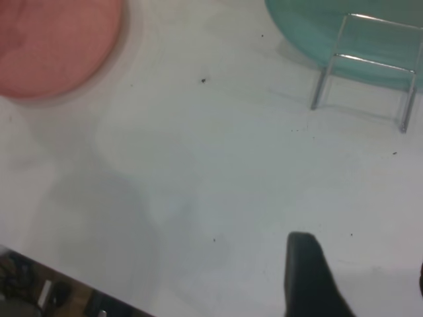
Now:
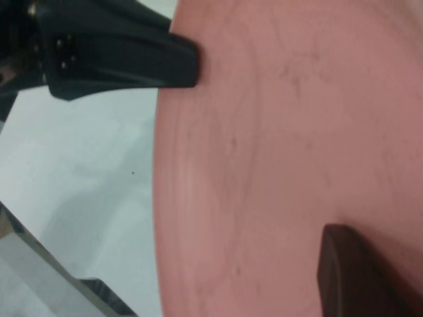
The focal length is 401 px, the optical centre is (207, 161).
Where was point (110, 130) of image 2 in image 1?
out of view
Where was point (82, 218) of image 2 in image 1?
out of view
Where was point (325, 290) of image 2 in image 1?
on the gripper
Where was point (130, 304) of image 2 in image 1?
out of view
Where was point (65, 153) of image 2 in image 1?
out of view
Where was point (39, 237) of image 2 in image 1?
out of view
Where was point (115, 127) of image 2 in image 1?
out of view
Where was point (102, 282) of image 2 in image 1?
out of view
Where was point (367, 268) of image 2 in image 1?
on the gripper
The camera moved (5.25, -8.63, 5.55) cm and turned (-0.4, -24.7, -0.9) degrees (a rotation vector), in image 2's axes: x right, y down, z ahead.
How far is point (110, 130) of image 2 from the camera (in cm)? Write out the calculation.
Match in image 1: out of view, so can't triangulate
Depth ~ 58.1 cm
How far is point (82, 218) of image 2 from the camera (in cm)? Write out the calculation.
Match in image 1: out of view, so can't triangulate
Depth ~ 55.7 cm
